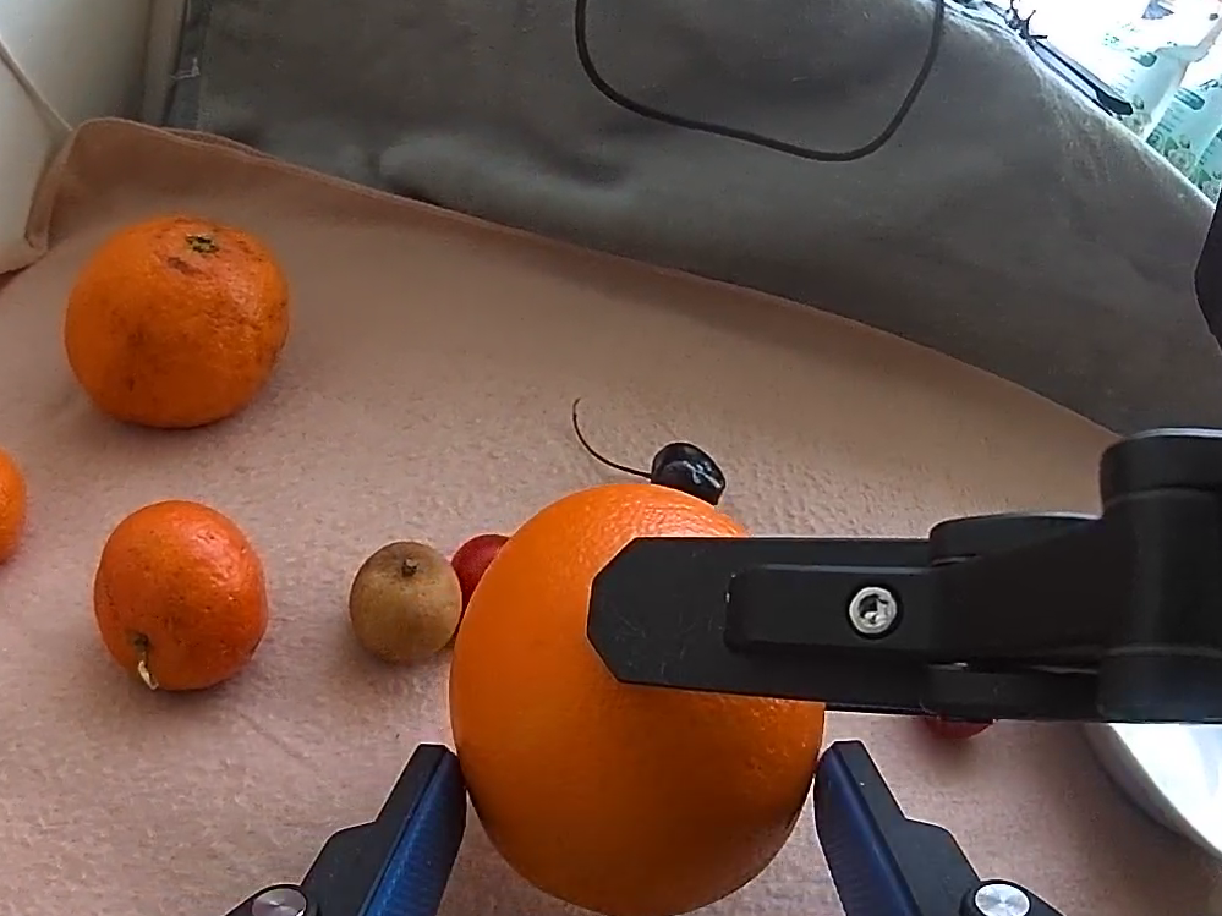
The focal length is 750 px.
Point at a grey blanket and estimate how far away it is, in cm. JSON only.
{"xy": [381, 6], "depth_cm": 24.9}
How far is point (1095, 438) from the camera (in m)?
0.42
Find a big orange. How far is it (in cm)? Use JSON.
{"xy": [631, 801], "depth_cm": 9.8}
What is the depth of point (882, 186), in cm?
30.5
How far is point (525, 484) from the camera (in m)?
0.23
